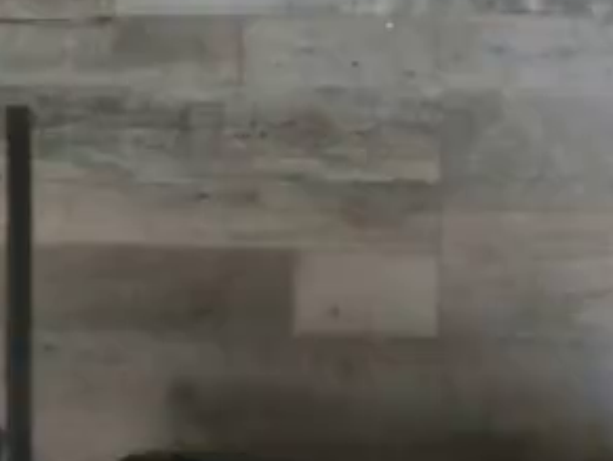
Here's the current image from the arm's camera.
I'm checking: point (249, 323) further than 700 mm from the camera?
yes
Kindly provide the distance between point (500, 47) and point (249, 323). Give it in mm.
~276 mm
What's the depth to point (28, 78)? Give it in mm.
~958 mm
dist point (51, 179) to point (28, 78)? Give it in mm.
~78 mm
